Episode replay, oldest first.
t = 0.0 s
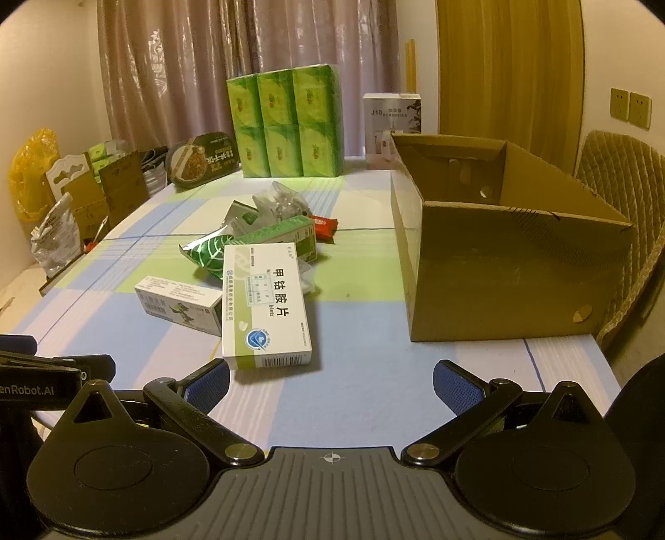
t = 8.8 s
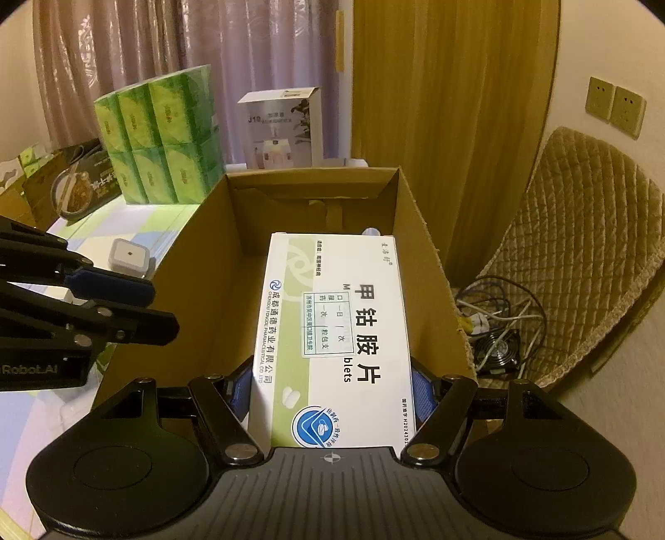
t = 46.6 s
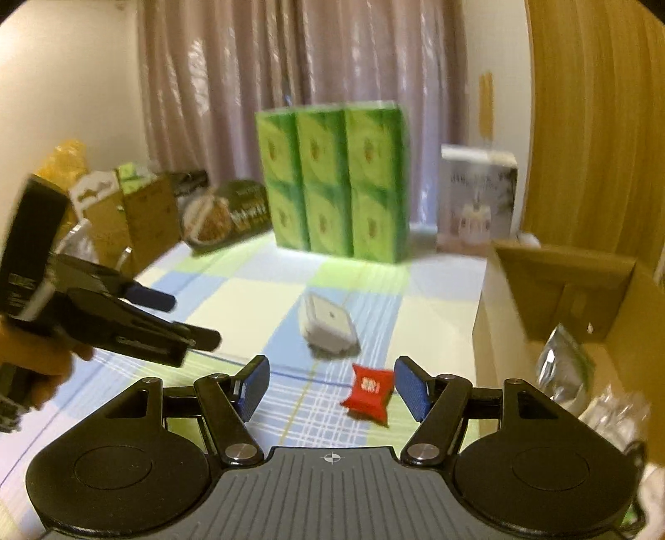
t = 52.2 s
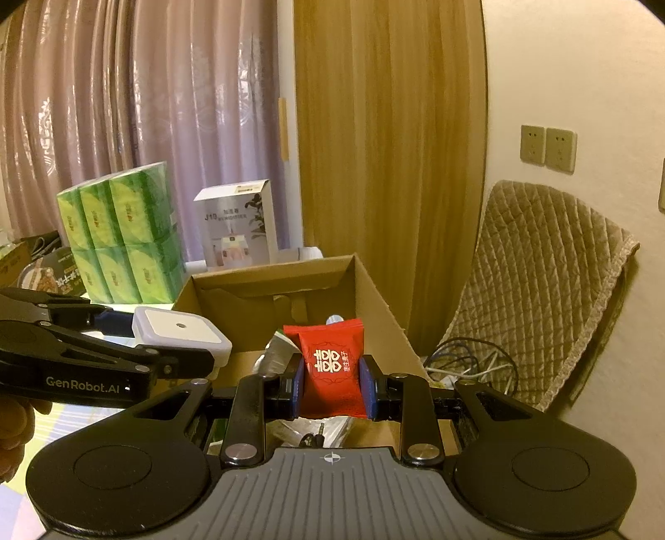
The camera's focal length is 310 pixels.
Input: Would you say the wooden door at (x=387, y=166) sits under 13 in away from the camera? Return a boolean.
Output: False
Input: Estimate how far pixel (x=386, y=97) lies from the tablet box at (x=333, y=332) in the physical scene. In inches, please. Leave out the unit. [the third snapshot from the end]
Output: 25.1
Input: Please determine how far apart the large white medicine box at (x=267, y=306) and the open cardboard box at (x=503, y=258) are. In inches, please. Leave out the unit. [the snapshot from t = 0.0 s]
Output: 7.6
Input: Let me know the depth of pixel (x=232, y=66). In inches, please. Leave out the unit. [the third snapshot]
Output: 47.0
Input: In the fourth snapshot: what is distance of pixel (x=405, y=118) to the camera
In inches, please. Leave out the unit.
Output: 25.6
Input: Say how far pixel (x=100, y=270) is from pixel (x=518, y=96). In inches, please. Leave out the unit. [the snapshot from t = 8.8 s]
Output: 33.0
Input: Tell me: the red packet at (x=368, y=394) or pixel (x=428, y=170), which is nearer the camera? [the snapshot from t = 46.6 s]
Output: red packet at (x=368, y=394)
